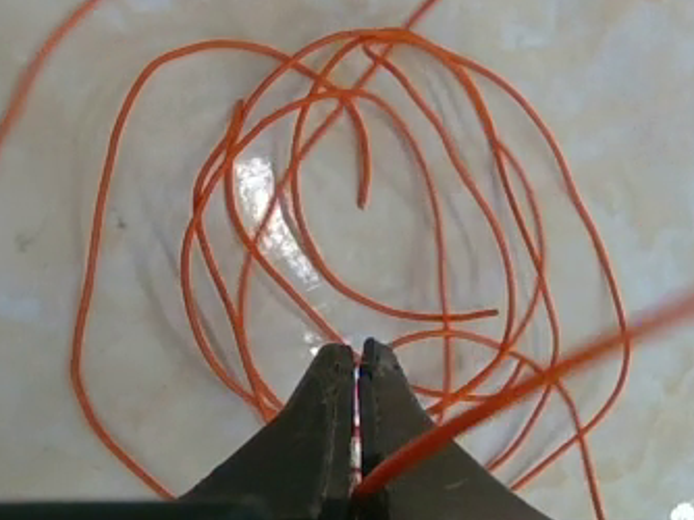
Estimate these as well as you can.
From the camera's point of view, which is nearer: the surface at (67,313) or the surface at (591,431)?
the surface at (67,313)
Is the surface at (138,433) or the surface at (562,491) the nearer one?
the surface at (138,433)
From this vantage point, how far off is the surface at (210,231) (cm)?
21.3 cm
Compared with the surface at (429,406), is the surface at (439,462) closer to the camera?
yep
